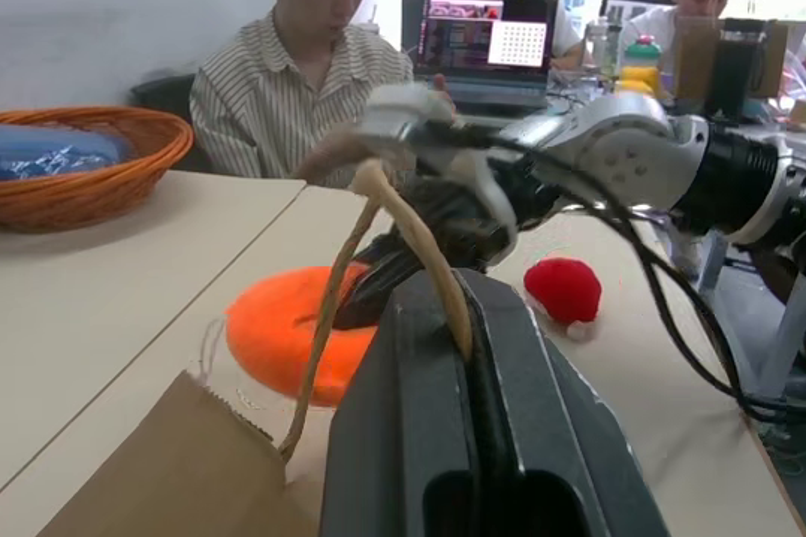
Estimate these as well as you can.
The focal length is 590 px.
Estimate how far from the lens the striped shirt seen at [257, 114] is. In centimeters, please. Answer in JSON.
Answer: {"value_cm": 96}
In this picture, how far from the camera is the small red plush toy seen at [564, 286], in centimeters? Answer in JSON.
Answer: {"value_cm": 47}
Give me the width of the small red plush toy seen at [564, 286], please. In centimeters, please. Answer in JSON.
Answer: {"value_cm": 6}
